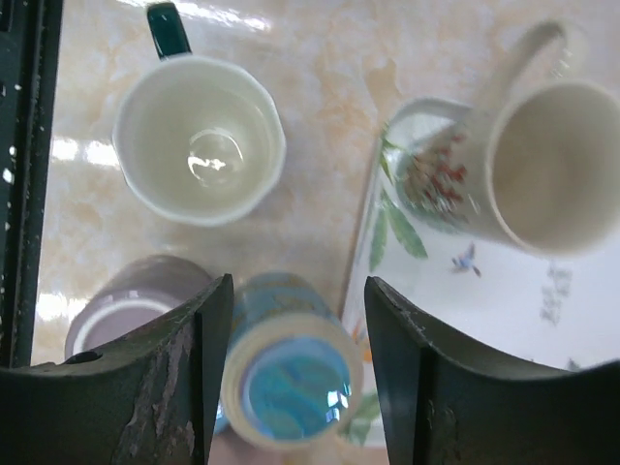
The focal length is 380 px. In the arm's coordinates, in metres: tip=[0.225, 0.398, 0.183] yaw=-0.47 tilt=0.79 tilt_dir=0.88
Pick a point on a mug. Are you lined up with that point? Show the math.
Mug: pixel (199, 140)
Spot straight below the gripper: (258, 238)
Gap right in the picture ~ -0.046 m
Gap up in the picture ~ 0.077 m
Picture right, in the arm's axes = (cos(yaw), sin(yaw)) = (cos(-0.47), sin(-0.47)) = (0.892, -0.453)
Picture up, in the arm's axes = (-sin(yaw), cos(yaw)) = (0.453, 0.892)
Move = gap right * picture right + gap up * picture up = -0.046 * (0.892, -0.453) + 0.077 * (0.453, 0.892) = (-0.006, 0.090) m
Target = tip + move = (0.225, 0.398) + (-0.006, 0.090) = (0.219, 0.488) m
Length of the move = sqrt((-0.006)**2 + 0.090**2) = 0.090 m
Lined up (within 0.02 m)? 0.090 >= 0.02, so no
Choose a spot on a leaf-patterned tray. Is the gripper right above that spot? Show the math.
Leaf-patterned tray: pixel (545, 312)
Spot straight below the gripper: (258, 238)
Gap right in the picture ~ 0.276 m
Gap up in the picture ~ -0.076 m
Picture right, in the arm's axes = (cos(yaw), sin(yaw)) = (cos(-0.47), sin(-0.47)) = (0.892, -0.453)
Picture up, in the arm's axes = (-sin(yaw), cos(yaw)) = (0.453, 0.892)
Move = gap right * picture right + gap up * picture up = 0.276 * (0.892, -0.453) + (-0.076) * (0.453, 0.892) = (0.212, -0.193) m
Target = tip + move = (0.225, 0.398) + (0.212, -0.193) = (0.437, 0.205) m
Length of the move = sqrt(0.212**2 + (-0.193)**2) = 0.287 m
Lined up (within 0.02 m)? 0.287 >= 0.02, so no
